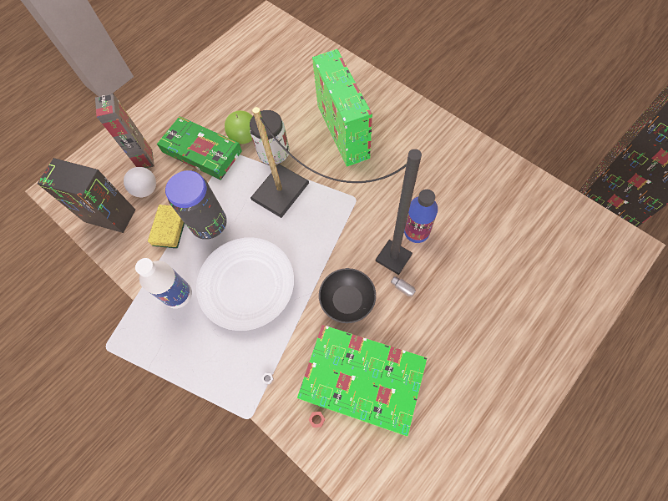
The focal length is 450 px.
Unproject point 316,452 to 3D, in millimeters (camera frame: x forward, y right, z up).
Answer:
(801, -32, -357)

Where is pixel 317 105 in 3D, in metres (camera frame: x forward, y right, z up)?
(1.101, -0.040, 0.352)

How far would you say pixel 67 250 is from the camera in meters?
1.90

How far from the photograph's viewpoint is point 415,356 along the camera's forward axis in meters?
0.84

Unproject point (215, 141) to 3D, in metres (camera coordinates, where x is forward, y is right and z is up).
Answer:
(1.031, -0.269, 0.248)

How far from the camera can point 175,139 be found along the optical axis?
103.8 centimetres

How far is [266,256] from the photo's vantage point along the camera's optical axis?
36.97 inches

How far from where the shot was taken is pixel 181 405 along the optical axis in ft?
5.35

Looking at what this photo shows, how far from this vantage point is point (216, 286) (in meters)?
0.92

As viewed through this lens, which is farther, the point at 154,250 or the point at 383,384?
the point at 154,250

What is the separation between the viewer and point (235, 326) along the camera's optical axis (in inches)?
34.37

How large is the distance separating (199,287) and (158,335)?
0.399ft

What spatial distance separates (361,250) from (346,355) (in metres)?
0.23

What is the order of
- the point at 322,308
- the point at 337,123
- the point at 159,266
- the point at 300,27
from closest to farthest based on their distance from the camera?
the point at 159,266 → the point at 322,308 → the point at 337,123 → the point at 300,27

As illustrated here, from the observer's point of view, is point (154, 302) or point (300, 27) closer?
point (154, 302)

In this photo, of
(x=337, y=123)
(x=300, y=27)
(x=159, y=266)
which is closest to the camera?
(x=159, y=266)

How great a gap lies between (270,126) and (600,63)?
6.440ft

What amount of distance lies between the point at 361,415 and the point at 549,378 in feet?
1.16

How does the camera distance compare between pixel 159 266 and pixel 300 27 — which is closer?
pixel 159 266

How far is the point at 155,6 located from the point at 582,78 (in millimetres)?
2223

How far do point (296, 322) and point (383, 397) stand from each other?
0.713 ft

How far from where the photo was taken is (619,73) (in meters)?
2.14

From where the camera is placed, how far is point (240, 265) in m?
0.94
